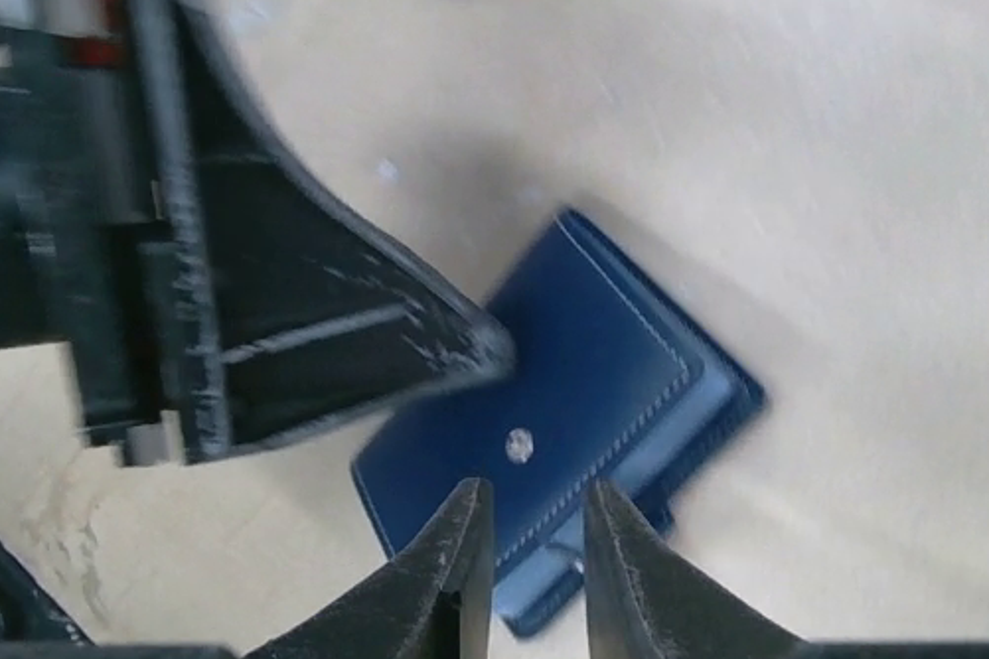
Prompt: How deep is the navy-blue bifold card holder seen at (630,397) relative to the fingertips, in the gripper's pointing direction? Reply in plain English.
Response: 58 millimetres from the fingertips.

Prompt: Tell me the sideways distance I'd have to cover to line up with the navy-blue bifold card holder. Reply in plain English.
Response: Maybe 24 millimetres to the right.

